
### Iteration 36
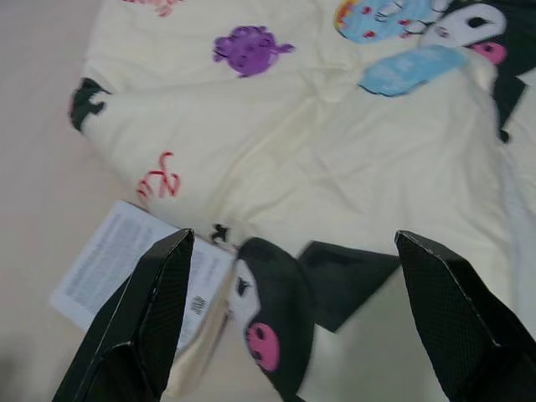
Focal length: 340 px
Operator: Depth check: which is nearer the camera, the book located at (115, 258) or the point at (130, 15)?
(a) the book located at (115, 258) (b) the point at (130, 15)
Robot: (a)

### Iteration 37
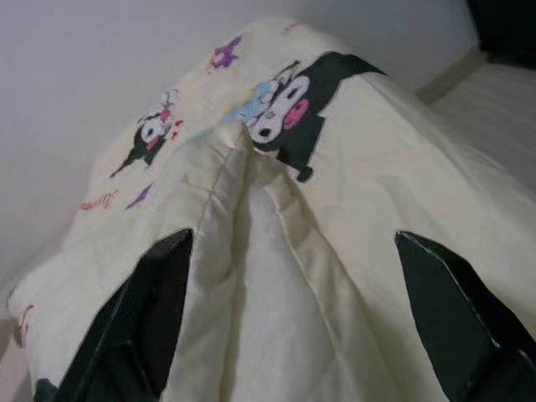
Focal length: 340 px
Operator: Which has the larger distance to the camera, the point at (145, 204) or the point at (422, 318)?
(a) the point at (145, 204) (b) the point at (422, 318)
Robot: (a)

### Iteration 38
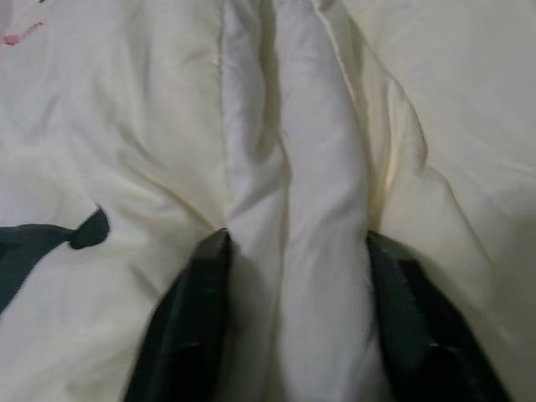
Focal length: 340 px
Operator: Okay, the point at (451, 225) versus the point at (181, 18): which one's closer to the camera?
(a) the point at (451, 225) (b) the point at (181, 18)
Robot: (a)
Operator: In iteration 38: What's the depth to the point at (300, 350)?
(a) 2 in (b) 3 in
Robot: (b)
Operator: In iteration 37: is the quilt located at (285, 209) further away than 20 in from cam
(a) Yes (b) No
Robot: (b)
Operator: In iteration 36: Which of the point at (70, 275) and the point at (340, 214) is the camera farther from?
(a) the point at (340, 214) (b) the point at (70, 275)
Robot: (b)
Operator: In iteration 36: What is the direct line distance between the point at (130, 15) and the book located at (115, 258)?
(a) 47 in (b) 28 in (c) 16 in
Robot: (c)
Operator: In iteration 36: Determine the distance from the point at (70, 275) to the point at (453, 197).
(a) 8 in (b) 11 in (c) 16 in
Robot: (c)
